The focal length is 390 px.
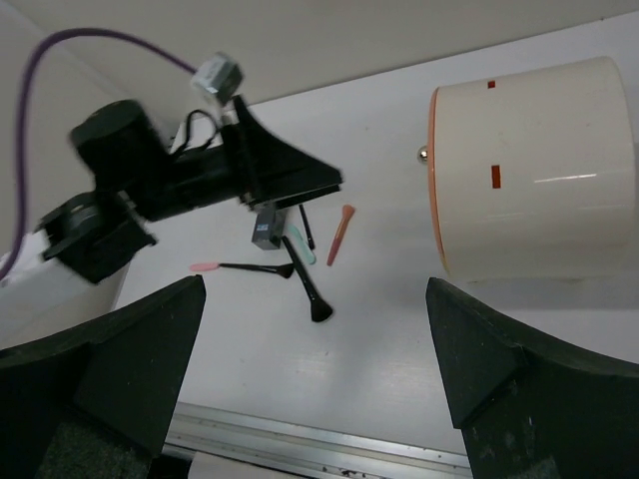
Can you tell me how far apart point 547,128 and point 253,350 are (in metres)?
0.55

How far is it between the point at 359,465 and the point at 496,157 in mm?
442

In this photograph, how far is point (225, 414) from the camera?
25.77 inches

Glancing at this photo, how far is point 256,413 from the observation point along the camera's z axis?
2.066ft

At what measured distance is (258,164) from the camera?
35.6 cm

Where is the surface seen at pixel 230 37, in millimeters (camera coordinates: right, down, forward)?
(-204, -414, 806)

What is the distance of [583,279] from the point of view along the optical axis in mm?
511

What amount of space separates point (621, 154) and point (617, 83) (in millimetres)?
71

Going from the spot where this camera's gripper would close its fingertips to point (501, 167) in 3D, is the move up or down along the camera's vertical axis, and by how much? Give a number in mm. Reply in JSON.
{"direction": "up", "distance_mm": 84}

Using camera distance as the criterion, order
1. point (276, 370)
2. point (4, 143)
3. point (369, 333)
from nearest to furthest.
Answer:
point (369, 333), point (276, 370), point (4, 143)

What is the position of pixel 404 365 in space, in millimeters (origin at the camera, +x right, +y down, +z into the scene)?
(110, 186, 562)

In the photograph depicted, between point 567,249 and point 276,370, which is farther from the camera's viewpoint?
point 276,370

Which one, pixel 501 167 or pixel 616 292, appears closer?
pixel 501 167

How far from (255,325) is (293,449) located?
212 mm

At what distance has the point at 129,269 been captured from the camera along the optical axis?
36.20 inches

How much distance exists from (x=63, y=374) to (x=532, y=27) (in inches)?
33.66

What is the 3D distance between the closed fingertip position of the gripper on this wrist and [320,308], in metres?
0.51

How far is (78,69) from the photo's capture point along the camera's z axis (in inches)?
35.94

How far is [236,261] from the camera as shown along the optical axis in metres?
0.78

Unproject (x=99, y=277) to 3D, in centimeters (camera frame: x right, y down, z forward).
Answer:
(-22.3, 4.0, 37.8)

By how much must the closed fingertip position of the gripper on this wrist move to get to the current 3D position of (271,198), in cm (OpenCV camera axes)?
(-4.7, -5.5, 21.3)

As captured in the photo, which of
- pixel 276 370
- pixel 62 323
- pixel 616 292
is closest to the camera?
pixel 616 292

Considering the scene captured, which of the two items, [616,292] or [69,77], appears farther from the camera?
[69,77]

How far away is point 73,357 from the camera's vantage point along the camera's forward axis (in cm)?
7.5

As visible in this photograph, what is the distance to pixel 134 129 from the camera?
1.069 feet

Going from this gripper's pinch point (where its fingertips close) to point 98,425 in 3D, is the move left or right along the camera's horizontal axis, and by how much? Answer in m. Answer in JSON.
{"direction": "left", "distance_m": 0.043}

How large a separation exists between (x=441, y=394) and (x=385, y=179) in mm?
371
